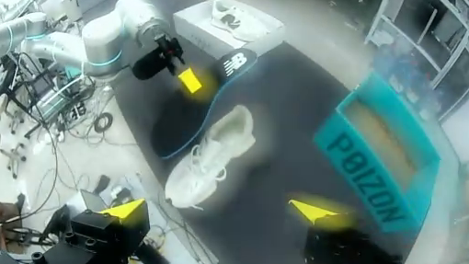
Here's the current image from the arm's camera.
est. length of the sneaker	0.28 m
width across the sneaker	0.09 m
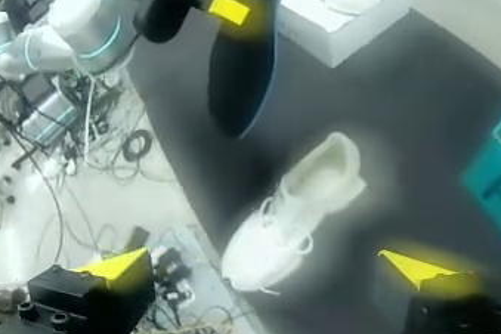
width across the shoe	0.08 m
